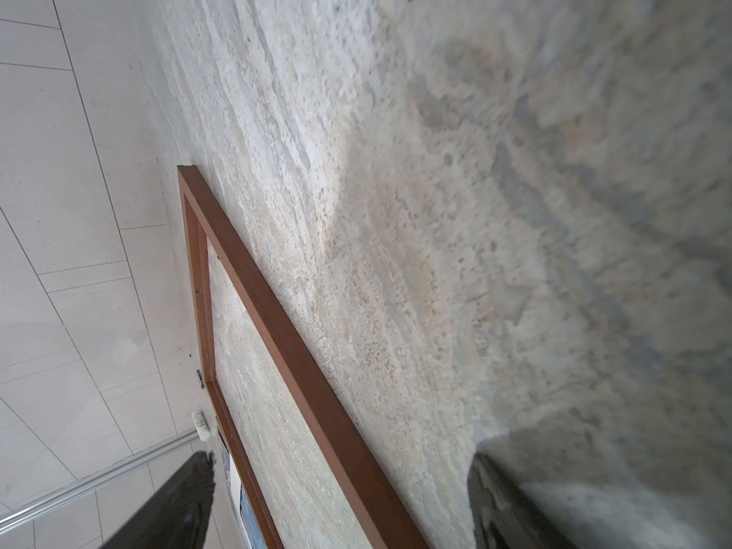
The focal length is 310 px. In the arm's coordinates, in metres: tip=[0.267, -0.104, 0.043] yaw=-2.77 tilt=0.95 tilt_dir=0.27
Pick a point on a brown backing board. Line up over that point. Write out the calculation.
Brown backing board: pixel (388, 524)
Where the gripper would land: (417, 420)
Gap right in the picture ≈ -0.004 m
Gap up in the picture ≈ -0.051 m
Picture right, in the arm's axes = (cos(yaw), sin(yaw)) = (cos(-2.77), sin(-2.77)) = (-0.932, -0.363)
Picture up, in the arm's axes = (-sin(yaw), cos(yaw)) = (0.363, -0.932)
Move = gap right · picture right + gap up · picture up = -0.004 · (-0.932, -0.363) + (-0.051) · (0.363, -0.932) = (-0.015, 0.049) m
Goal = tip + move = (0.267, -0.104) + (-0.015, 0.049) = (0.252, -0.055) m
Length of the move = √((-0.015)² + 0.049²) = 0.051 m
Lined up already (within 0.02 m)? 0.051 ≥ 0.02, so no
